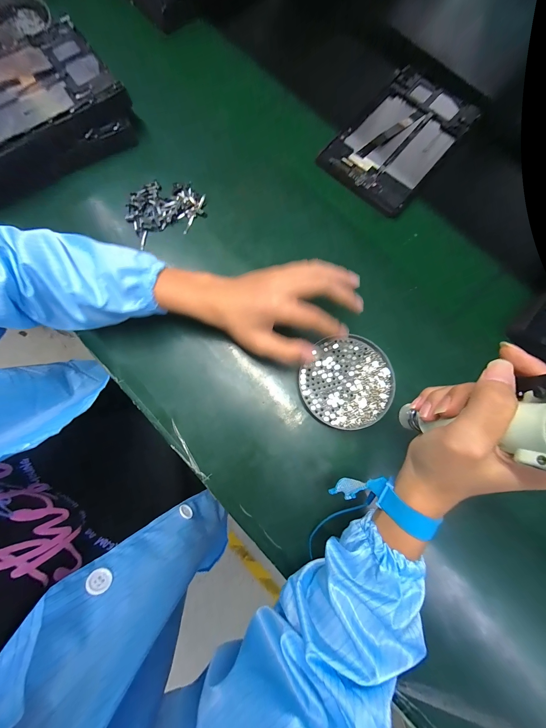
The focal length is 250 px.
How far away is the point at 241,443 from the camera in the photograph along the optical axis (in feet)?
0.980

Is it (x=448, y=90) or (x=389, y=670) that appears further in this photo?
(x=448, y=90)

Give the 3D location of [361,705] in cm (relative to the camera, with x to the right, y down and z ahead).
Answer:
(6.1, 23.8, 17.1)

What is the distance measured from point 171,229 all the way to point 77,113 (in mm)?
180

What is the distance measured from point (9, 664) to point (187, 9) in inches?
33.90

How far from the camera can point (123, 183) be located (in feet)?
1.284

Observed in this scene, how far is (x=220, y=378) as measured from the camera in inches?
12.46

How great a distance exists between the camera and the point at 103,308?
0.253m

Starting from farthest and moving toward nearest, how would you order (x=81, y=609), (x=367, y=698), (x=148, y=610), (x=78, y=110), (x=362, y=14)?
(x=362, y=14)
(x=78, y=110)
(x=148, y=610)
(x=81, y=609)
(x=367, y=698)

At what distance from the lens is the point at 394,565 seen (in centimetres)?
18.9

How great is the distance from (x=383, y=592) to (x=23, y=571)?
0.269 m

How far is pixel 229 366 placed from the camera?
1.039 ft

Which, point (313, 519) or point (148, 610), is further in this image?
point (313, 519)

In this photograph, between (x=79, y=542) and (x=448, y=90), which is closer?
(x=79, y=542)

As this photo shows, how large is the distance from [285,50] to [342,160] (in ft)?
2.778

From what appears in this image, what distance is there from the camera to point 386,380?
0.300 metres

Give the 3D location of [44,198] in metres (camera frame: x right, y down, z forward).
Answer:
(-0.332, -0.240, 0.357)

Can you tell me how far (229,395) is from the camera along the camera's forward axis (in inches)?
12.35

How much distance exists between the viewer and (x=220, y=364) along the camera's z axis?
1.041ft

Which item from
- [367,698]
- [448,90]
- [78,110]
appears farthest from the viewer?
[448,90]

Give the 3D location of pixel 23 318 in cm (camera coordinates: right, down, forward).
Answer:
(-26.9, -4.9, 26.5)

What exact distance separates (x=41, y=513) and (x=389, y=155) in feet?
2.020

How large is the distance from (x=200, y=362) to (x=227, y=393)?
54 millimetres
